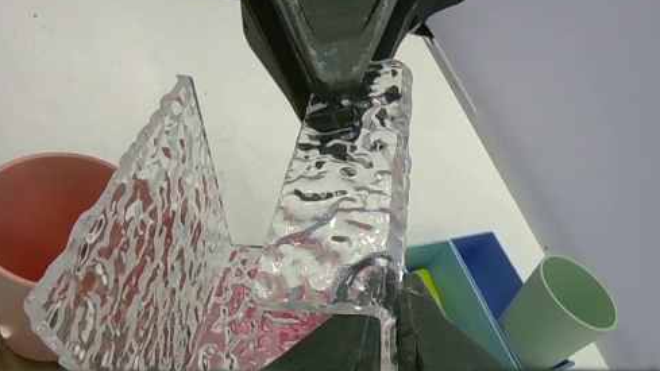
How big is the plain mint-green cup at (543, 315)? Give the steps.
Real span ≈ 10.7 cm
Edges: (507, 338), (598, 282)
Span in pixels = √((598 − 507)² + (338 − 282)²) = 107 px
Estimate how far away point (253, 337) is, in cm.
19.0
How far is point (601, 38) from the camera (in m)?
0.716
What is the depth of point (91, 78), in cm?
51.8
